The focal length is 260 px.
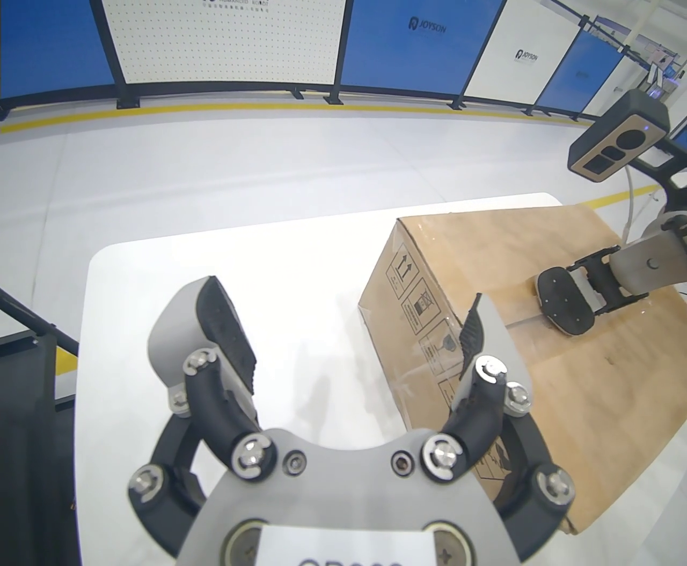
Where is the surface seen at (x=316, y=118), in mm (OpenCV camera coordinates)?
(-262, -1288, 1955)

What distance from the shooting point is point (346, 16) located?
172.2 centimetres

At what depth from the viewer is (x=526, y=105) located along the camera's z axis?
10.649 ft

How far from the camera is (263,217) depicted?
1275 millimetres

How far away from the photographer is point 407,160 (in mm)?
1889

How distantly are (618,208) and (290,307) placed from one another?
3.46 metres

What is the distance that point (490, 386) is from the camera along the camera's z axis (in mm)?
74

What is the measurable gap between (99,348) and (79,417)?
0.231 feet

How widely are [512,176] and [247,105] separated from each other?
2.21 metres

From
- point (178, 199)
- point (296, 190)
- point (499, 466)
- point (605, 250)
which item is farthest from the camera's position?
point (296, 190)

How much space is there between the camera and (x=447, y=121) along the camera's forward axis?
2475 mm

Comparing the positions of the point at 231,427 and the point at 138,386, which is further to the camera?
the point at 138,386

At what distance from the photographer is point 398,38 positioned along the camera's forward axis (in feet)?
6.51

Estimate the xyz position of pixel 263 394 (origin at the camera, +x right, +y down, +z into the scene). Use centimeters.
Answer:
(-9.4, 12.1, 27.5)

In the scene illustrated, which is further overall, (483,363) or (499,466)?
(499,466)

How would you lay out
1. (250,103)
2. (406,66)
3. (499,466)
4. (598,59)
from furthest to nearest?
(598,59) → (406,66) → (250,103) → (499,466)

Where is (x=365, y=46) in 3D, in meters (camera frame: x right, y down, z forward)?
(0.120, -1.884, 1.944)

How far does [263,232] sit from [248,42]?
2045 mm

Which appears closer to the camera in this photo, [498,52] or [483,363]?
[483,363]

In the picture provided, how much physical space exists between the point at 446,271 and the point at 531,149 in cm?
330.9

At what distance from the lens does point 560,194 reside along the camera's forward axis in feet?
7.08

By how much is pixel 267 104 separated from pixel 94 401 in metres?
2.28

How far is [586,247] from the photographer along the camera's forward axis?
272 millimetres
